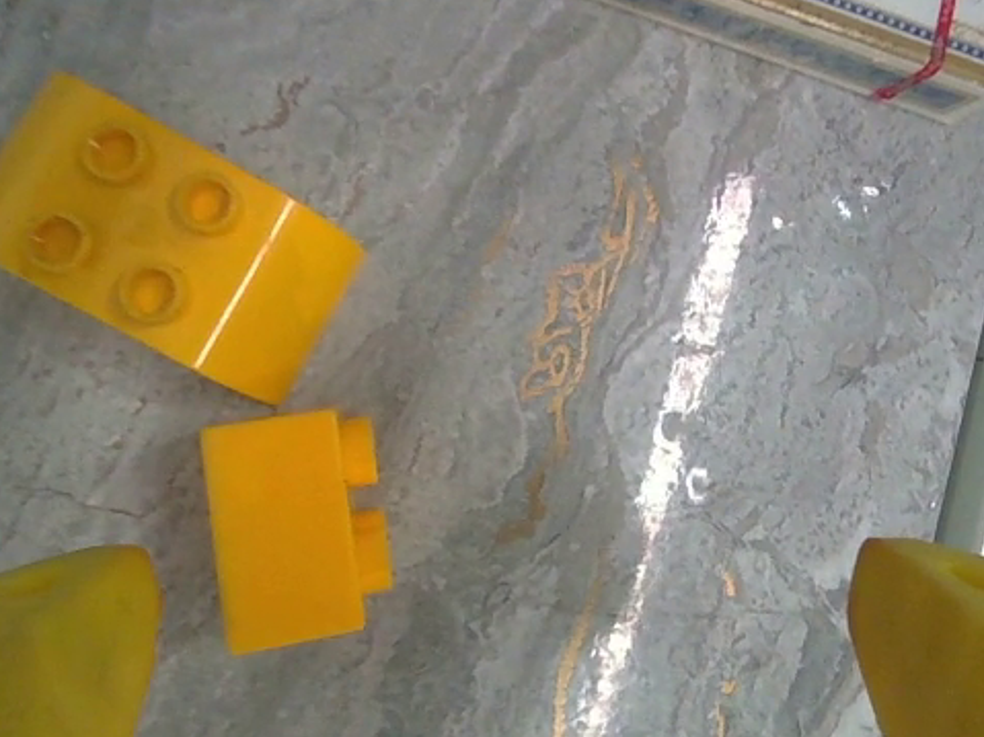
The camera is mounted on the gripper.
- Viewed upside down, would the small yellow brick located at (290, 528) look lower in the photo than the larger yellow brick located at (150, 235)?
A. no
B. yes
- A
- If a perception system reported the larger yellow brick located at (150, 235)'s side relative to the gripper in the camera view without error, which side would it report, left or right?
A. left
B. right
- A
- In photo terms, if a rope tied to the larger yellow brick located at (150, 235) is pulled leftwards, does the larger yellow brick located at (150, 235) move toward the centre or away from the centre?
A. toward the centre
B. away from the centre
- B
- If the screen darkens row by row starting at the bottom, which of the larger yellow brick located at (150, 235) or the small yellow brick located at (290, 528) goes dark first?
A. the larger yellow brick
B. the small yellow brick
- B
